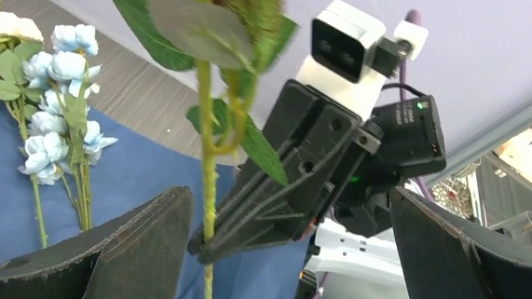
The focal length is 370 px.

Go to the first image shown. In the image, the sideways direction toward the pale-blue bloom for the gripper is left.
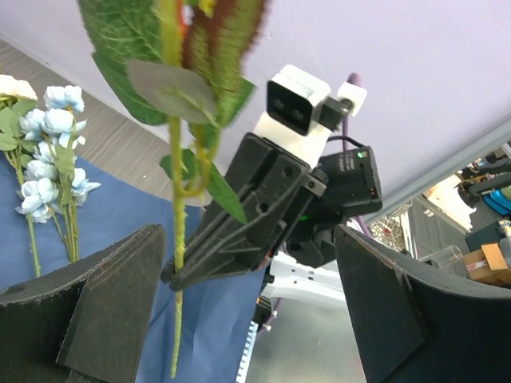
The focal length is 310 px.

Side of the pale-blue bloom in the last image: left.
